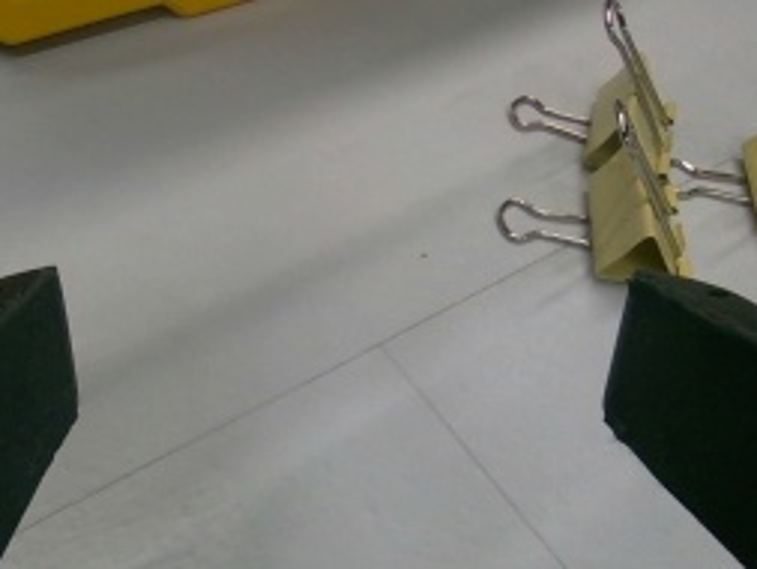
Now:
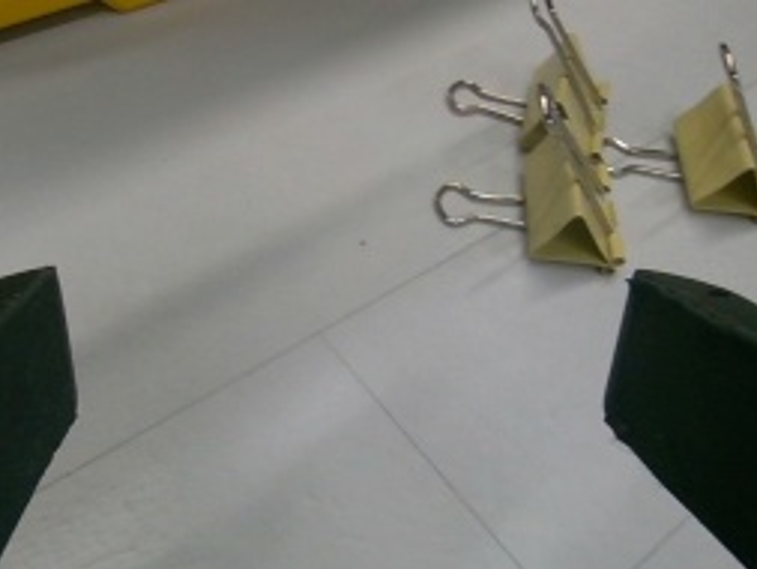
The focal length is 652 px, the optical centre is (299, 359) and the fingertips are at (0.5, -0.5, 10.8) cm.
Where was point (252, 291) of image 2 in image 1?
[313, 300]
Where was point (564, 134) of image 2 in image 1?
[637, 152]
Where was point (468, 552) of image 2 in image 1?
out of view
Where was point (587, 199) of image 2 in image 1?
[658, 219]
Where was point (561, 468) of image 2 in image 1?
[628, 493]
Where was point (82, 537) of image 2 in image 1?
[139, 540]
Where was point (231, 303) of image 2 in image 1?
[291, 311]
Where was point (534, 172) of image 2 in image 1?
[600, 190]
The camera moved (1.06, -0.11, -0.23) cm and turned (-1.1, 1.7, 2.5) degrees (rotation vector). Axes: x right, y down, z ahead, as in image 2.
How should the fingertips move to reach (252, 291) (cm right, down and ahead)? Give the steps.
Match in image 1: (313, 300)
Lens distortion: small
With the camera's turn undone = (313, 300) rotated by (1.1, -1.7, -2.5) degrees = (291, 287)
Disparity in x = 291 − 252 = 39 px
Pixels from centre = 291 − 299 = -8 px
Depth = (focal length × move right − pixels from centre × move ahead) / disparity = (652 × 1.06 − (-8) × (-0.23)) / 39 = (691.12 − 1.84) / 39 = 689.28 / 39 = 17.7 cm
Right of the camera = (x − centre x) × depth / focal length = (252 − 299) × 17.7 / 652 = -1.3 cm
Down from the camera = (y − centre y) × depth / focal length = (291 − 359) × 17.7 / 652 = -1.8 cm
From the fingertips = (right, down, depth) − fingertips = (-1.3, -1.8, 17.7) − (0.5, -0.5, 10.8) = (-1.8, -1.3, 6.9) cm
Between the fingers? no
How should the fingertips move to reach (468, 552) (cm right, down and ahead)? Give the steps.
Match in image 1: out of view, so can't triangulate
Estimated depth ≈ 14.7 cm
Right of the camera = (x − centre x) × depth / focal length = (468 − 299) × 14.7 / 652 = 3.8 cm
Down from the camera = (y − centre y) × depth / focal length = (552 − 359) × 14.7 / 652 = 4.4 cm
From the fingertips = (right, down, depth) − fingertips = (3.8, 4.4, 14.7) − (0.5, -0.5, 10.8) = (3.3, 4.9, 3.9) cm
Between the fingers? no
